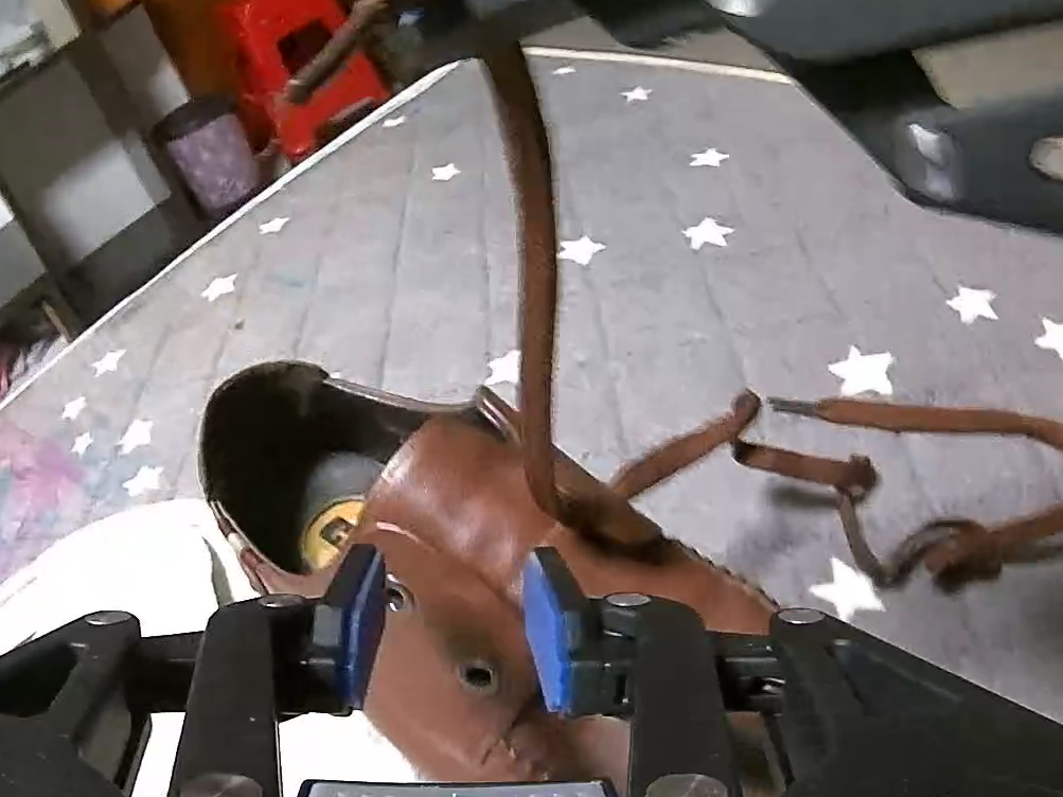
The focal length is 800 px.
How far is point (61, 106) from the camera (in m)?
1.940
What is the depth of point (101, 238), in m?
2.170
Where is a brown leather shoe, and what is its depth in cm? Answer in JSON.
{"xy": [459, 527], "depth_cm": 20.0}
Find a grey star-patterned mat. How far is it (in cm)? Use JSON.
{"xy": [776, 230], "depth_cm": 36.9}
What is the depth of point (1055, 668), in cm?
17.9
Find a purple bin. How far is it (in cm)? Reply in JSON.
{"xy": [210, 157], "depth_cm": 196.1}
